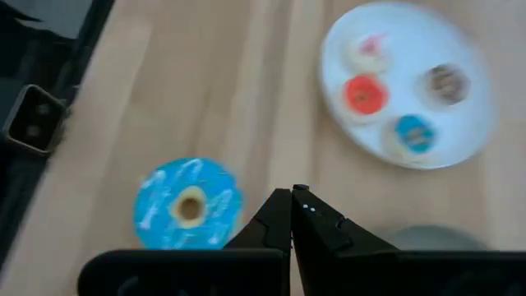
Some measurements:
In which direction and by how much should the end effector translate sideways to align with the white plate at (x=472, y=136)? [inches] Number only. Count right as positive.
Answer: 8.4
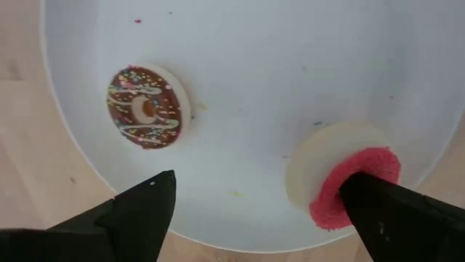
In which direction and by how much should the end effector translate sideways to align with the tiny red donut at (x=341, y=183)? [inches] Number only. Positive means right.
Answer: 1.3
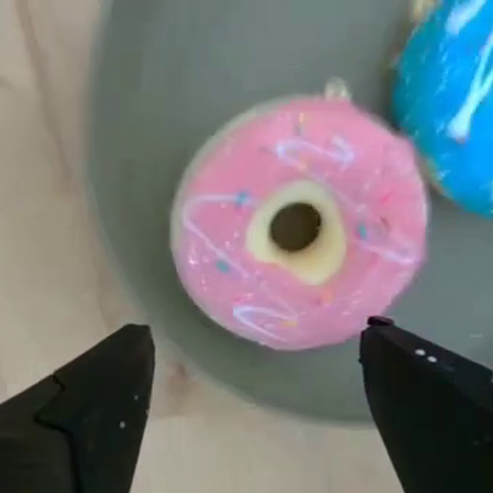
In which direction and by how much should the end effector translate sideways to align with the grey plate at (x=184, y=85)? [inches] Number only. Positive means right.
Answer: -0.8
